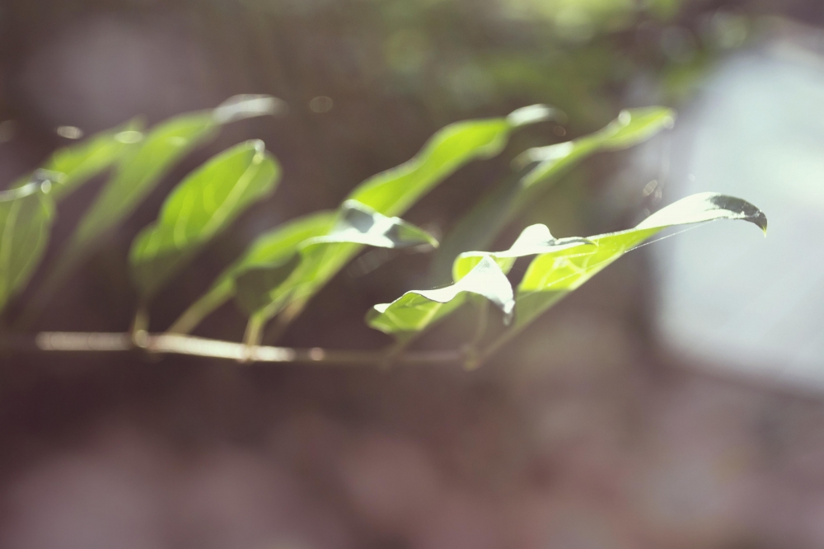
- For this image, determine the depth of the green leaf seen at [404, 191]. Report lengths in cm. Digits only.
= 10.0
